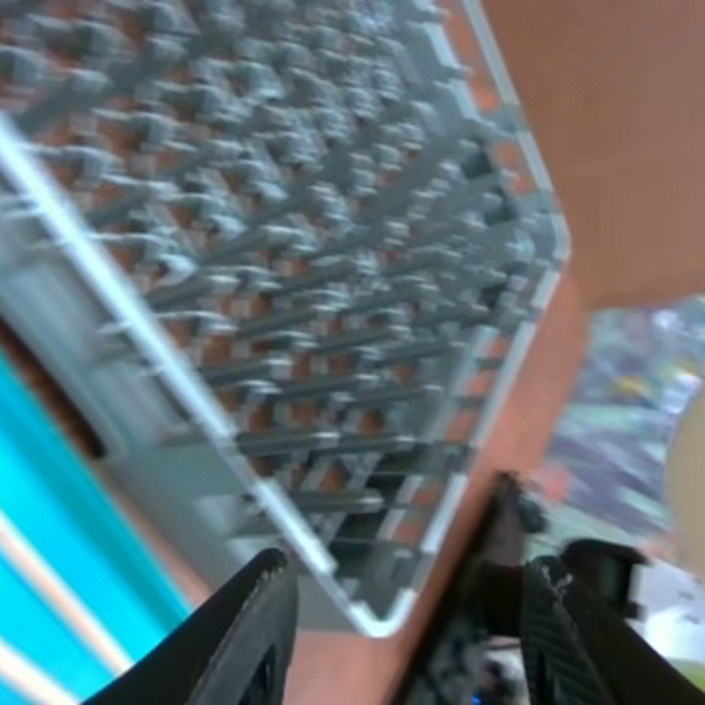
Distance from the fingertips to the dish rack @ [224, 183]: 15.1 inches.
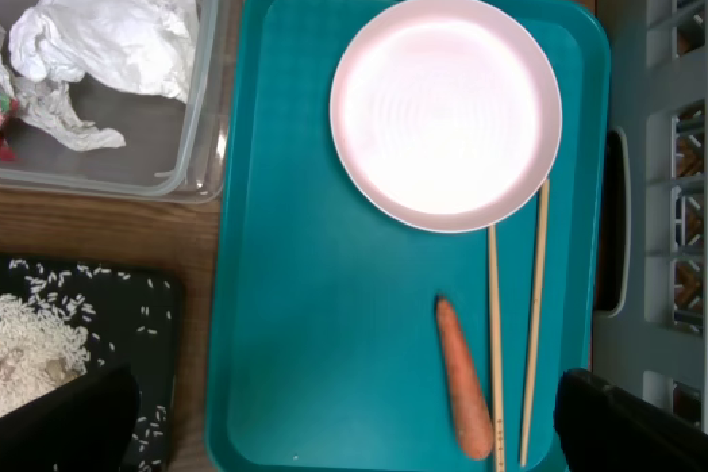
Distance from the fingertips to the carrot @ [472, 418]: 11.1 inches.
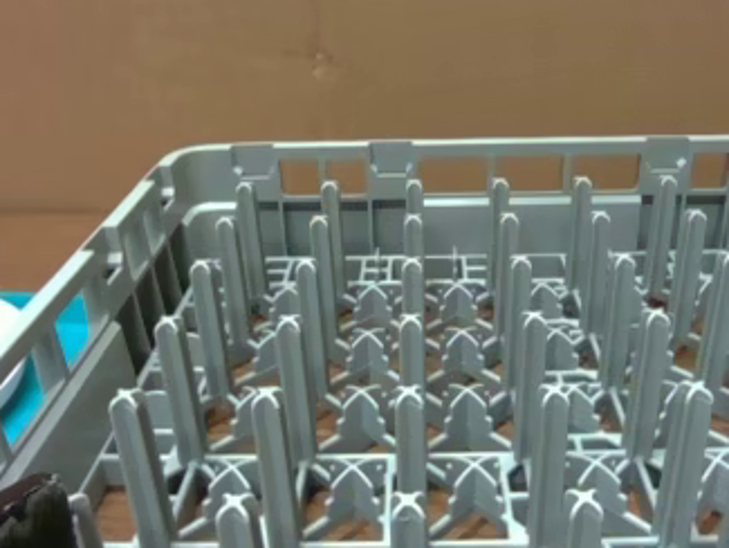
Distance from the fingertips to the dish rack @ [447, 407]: 10.9 inches.
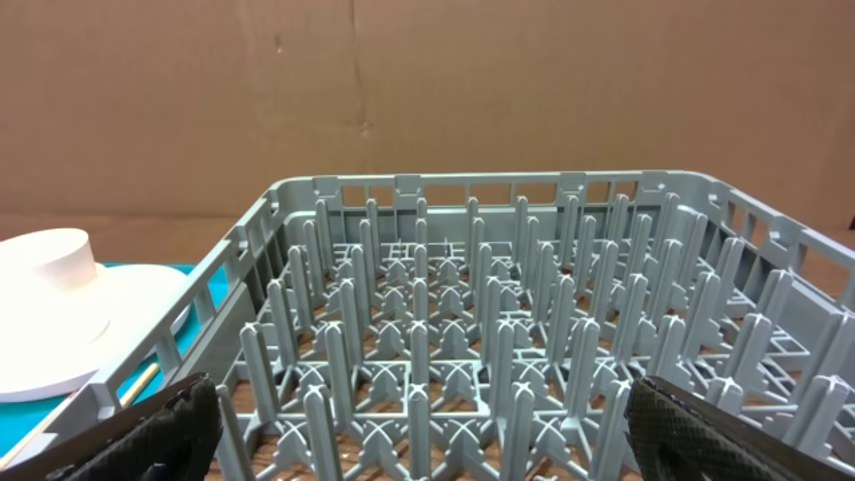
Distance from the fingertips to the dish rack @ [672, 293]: 15.8 inches.
